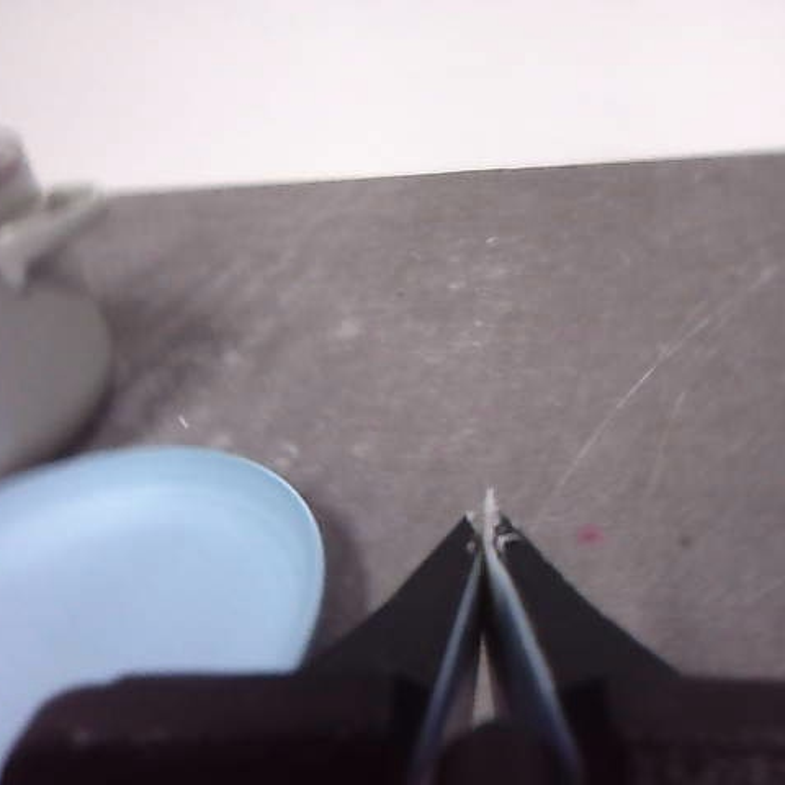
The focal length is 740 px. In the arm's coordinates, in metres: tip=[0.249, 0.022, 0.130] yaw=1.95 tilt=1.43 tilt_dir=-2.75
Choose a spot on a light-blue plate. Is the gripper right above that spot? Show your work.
Light-blue plate: pixel (107, 565)
Where the gripper would land: below the image
Gap right in the image ≈ -0.169 m
Gap up in the image ≈ 0.130 m
Image right, in the arm's axes = (cos(yaw), sin(yaw)) = (cos(1.95), sin(1.95)) = (-0.370, 0.929)
Image up, in the arm's axes = (-sin(yaw), cos(yaw)) = (-0.929, -0.370)
Move = gap right × image right + gap up × image up = -0.169 × (-0.370, 0.929) + 0.130 × (-0.929, -0.370) = (-0.058, -0.205) m
New position = tip + move = (0.249, 0.022) + (-0.058, -0.205) = (0.191, -0.183) m
Length of the move = √((-0.058)² + (-0.205)²) = 0.213 m
Lined up (within 0.02 m)? 0.213 ≥ 0.02, so no
